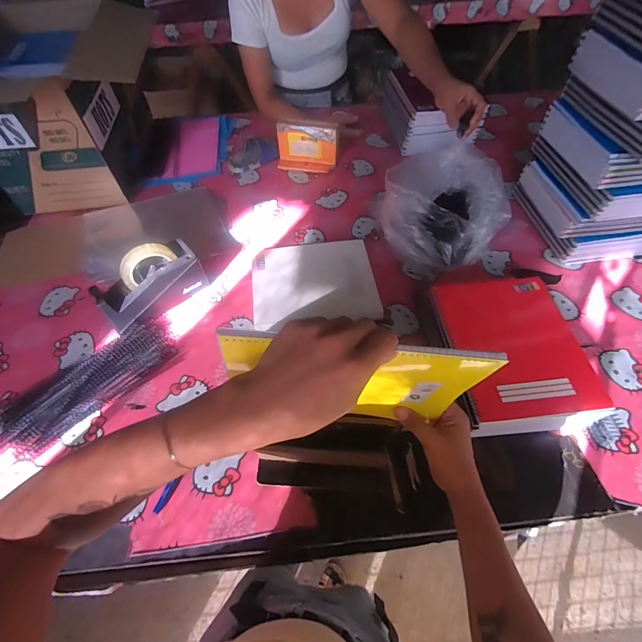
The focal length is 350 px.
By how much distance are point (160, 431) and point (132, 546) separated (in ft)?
1.184

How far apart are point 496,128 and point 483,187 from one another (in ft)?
1.737

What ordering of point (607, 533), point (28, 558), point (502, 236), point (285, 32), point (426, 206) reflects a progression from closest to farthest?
1. point (28, 558)
2. point (426, 206)
3. point (502, 236)
4. point (285, 32)
5. point (607, 533)

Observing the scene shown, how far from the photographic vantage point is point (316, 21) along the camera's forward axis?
3.226 feet

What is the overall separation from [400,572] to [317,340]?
129.2 cm

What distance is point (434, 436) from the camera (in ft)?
1.374

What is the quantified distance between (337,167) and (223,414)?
923 mm

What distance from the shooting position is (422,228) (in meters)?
0.720

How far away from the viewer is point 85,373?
622mm

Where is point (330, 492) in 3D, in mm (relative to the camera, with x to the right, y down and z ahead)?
(15, 261, 529)

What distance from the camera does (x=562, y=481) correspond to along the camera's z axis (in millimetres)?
533

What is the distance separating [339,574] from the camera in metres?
1.193

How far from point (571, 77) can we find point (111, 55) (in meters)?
1.053

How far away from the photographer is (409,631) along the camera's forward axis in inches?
43.81

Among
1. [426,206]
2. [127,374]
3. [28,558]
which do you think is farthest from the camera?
[426,206]

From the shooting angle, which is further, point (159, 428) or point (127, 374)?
point (127, 374)

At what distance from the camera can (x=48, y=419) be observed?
0.584 meters

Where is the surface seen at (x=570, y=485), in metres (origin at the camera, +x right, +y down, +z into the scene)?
(0.380, 0.250, 0.532)

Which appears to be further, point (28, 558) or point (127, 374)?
point (127, 374)

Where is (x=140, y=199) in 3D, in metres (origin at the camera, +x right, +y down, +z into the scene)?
(-0.484, -0.326, 0.931)

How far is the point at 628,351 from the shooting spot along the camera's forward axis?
65.6 centimetres

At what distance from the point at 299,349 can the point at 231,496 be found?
387 mm
